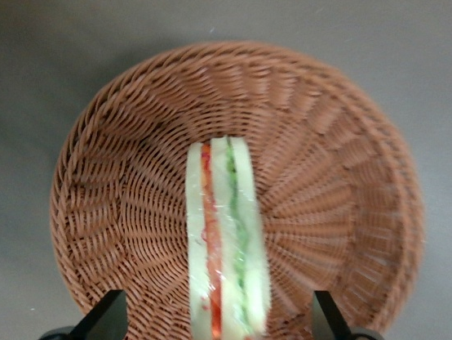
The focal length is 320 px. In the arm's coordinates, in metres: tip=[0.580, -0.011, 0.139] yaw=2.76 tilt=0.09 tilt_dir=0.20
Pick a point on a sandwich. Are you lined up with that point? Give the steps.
Sandwich: pixel (225, 248)
Going straight down, the gripper lands at: (230, 263)
Error right in the image ≈ -0.004 m
Error up in the image ≈ 0.007 m
Image right, in the arm's axes = (cos(yaw), sin(yaw)) = (cos(2.76), sin(2.76)) = (-0.928, 0.372)
Image up, in the arm's axes = (-sin(yaw), cos(yaw)) = (-0.372, -0.928)
Move = error right × image right + error up × image up = -0.004 × (-0.928, 0.372) + 0.007 × (-0.372, -0.928) = (0.001, -0.008) m
New position = tip + move = (0.580, -0.011) + (0.001, -0.008) = (0.581, -0.019) m
Length of the move = √(0.001² + (-0.008)²) = 0.008 m
Lined up (within 0.02 m)? 0.008 < 0.02, so yes
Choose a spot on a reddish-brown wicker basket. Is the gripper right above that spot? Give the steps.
Reddish-brown wicker basket: pixel (341, 190)
Going straight down, the gripper lands at: (230, 263)
Error right in the image ≈ 0.087 m
Error up in the image ≈ 0.030 m
Image right, in the arm's axes = (cos(yaw), sin(yaw)) = (cos(2.76), sin(2.76)) = (-0.928, 0.372)
Image up, in the arm's axes = (-sin(yaw), cos(yaw)) = (-0.372, -0.928)
Move = error right × image right + error up × image up = 0.087 × (-0.928, 0.372) + 0.030 × (-0.372, -0.928) = (-0.092, 0.005) m
New position = tip + move = (0.580, -0.011) + (-0.092, 0.005) = (0.488, -0.006) m
Length of the move = √((-0.092)² + 0.005²) = 0.092 m
Lined up (within 0.02 m)? 0.092 ≥ 0.02, so no
